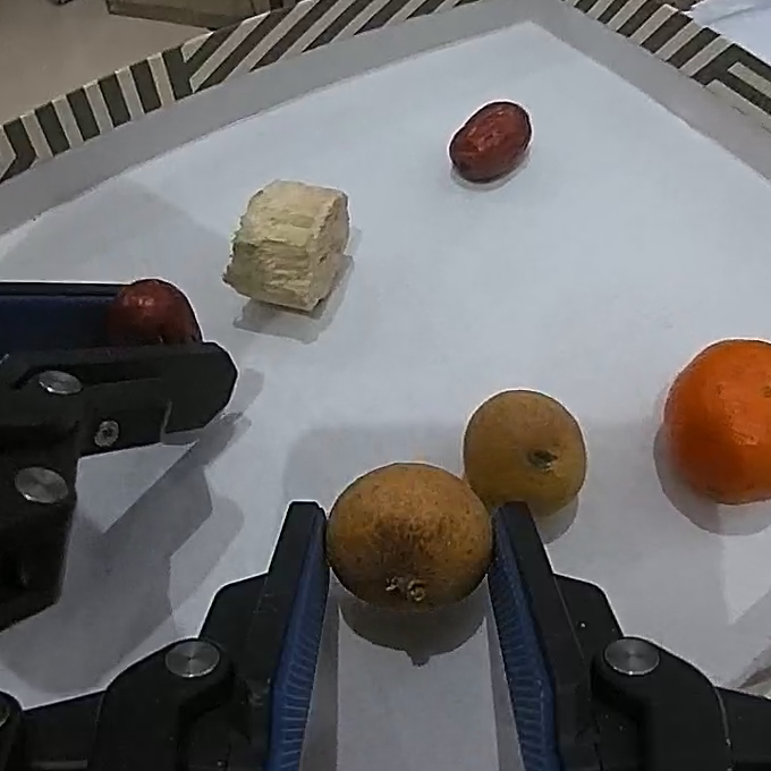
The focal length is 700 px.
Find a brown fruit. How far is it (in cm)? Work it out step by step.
Position in the image: (405, 534)
Edge pixels: (327, 531), (491, 539)
Apparent span = sqrt((491 - 327)^2 + (539 - 531)^2) = 164 px
Real span: about 2.7 cm
Distance = focal length * real span / apparent span = 700 * 2.7 / 164 = 11.5 cm
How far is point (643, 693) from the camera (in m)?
0.069
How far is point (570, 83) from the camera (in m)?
0.235
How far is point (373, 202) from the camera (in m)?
0.201
